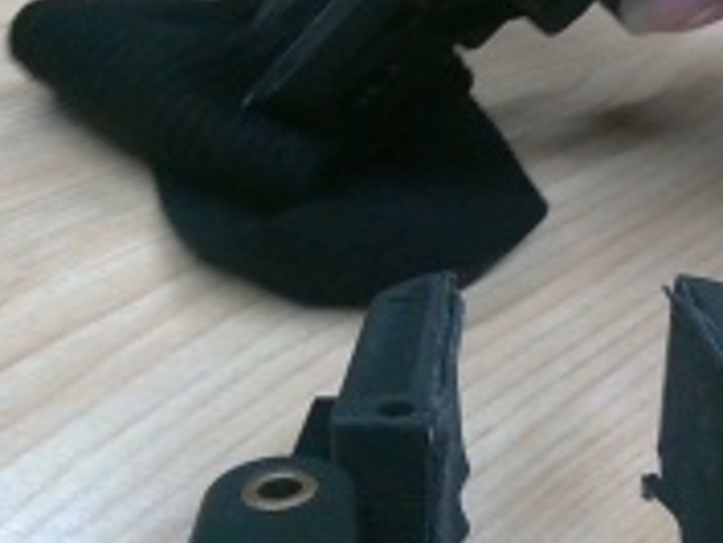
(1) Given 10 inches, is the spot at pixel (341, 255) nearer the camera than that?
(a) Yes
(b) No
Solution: a
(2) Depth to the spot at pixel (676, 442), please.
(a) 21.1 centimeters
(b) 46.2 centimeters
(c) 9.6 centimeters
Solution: c
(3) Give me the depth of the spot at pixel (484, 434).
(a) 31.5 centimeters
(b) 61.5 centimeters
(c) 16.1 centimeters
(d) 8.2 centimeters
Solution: c
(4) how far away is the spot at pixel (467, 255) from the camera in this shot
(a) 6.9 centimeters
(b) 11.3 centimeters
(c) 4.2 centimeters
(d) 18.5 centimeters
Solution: d
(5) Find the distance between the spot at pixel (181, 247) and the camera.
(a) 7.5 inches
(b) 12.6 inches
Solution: a
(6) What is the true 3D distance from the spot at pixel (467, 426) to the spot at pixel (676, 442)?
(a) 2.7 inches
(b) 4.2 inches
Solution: a
